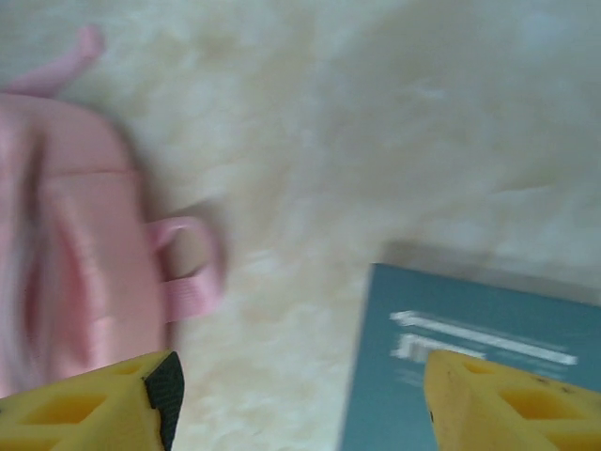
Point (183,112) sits 9.6 inches from the camera.
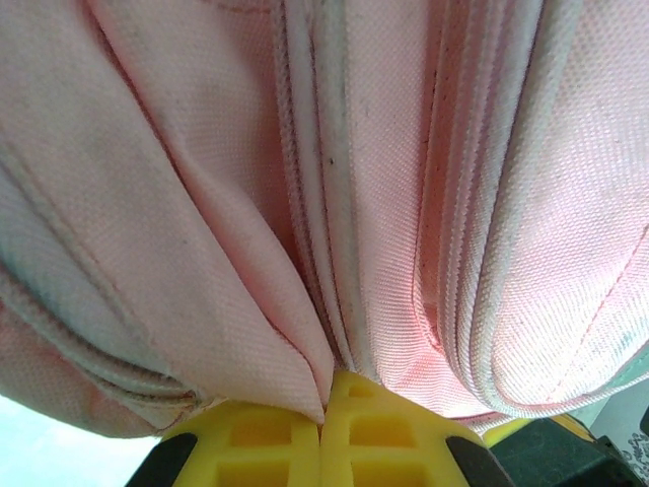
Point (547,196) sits 3.0 inches from the camera.
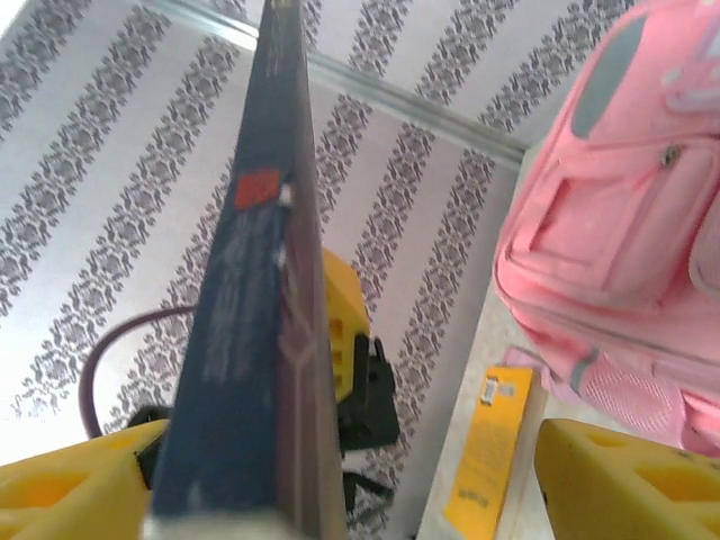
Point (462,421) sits 26.6 inches from the camera.
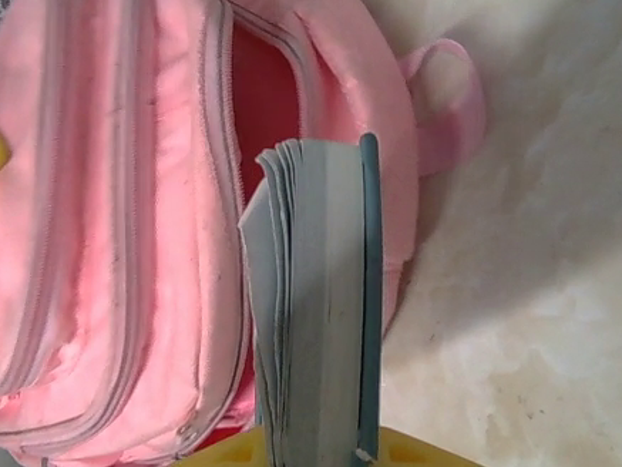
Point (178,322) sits 9.3 inches from the camera.
